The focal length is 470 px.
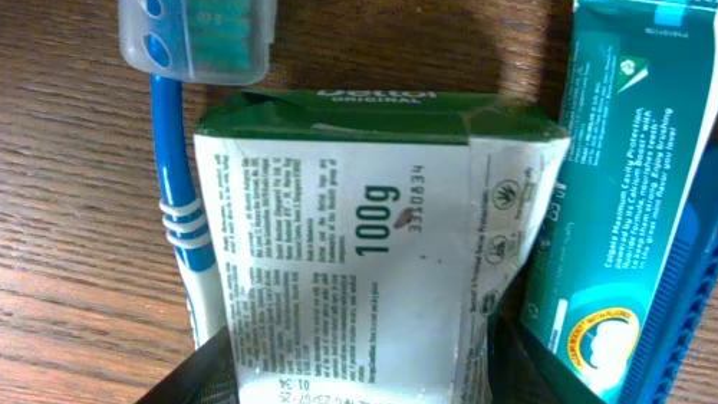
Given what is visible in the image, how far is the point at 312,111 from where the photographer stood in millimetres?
69

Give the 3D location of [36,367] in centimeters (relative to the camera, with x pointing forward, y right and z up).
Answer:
(11.8, -8.2, -4.2)

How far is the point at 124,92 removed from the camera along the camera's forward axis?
0.305ft

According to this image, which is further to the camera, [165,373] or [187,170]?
[165,373]

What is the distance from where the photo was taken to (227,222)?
0.215 ft

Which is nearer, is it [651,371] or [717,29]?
[717,29]

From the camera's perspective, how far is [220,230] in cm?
6.7

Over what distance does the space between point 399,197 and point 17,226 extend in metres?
0.09

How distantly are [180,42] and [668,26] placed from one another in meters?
0.08

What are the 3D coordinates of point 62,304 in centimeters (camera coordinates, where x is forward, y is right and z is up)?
(11.1, -7.1, -2.4)

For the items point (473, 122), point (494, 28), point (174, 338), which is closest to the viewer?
point (473, 122)

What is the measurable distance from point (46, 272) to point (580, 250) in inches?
4.55

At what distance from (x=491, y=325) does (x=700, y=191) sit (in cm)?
5.1

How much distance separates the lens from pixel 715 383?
0.12 metres

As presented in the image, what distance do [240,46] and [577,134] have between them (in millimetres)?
60

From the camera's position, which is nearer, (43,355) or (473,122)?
(473,122)

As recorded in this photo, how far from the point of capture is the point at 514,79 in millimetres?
91

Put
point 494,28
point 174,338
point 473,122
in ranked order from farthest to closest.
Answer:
point 174,338, point 494,28, point 473,122

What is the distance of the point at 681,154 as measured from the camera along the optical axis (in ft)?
0.26

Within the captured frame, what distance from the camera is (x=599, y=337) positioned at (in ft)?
0.29

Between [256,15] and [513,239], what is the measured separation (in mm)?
55

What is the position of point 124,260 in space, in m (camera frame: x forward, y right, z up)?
(0.107, -0.054, -0.014)

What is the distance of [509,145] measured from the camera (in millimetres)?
62
